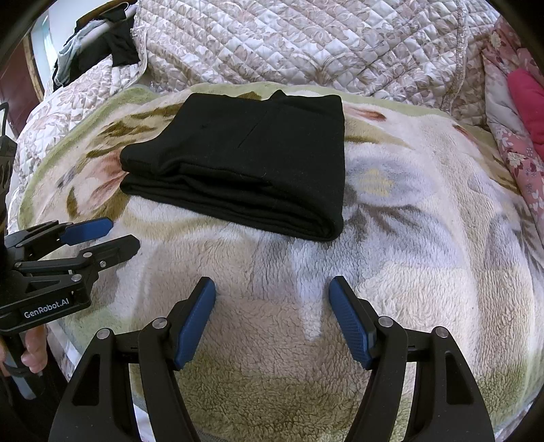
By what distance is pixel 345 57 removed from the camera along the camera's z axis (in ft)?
0.900

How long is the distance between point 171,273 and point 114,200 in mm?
135

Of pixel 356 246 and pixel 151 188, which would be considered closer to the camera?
pixel 356 246

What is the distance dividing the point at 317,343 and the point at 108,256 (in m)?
0.141

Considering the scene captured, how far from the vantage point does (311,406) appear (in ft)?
0.244

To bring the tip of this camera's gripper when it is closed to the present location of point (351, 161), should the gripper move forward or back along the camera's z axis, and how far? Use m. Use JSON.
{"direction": "forward", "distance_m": 0.050}

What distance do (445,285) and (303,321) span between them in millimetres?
97

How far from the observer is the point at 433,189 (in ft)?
0.496

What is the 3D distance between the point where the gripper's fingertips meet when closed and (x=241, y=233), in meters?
0.040

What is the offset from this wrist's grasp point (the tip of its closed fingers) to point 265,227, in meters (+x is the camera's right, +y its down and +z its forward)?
(-0.005, -0.037, 0.008)

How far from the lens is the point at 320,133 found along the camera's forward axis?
16.4 centimetres

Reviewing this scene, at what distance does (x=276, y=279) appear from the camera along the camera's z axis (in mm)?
119

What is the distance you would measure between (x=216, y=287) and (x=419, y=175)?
202 mm

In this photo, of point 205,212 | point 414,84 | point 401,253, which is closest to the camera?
point 401,253

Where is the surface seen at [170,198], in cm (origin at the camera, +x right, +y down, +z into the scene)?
(-8.3, -2.5, 15.9)

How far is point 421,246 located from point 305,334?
99mm

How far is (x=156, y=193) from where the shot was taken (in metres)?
0.161

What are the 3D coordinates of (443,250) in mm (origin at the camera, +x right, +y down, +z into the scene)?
(126, 16, 113)

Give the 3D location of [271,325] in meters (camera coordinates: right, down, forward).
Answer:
(0.000, 0.052, 0.103)

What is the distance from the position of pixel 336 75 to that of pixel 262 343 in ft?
1.433

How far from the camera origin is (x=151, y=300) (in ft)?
0.375

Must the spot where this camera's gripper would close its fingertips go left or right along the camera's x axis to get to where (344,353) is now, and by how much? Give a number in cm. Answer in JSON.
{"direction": "right", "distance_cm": 3.7}

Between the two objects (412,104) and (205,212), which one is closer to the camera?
(205,212)

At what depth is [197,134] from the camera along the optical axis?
185 mm

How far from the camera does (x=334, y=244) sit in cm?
13.0

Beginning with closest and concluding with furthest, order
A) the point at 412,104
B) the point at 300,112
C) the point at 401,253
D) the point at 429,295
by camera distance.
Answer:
the point at 429,295 < the point at 401,253 < the point at 300,112 < the point at 412,104

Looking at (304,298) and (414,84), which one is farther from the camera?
(414,84)
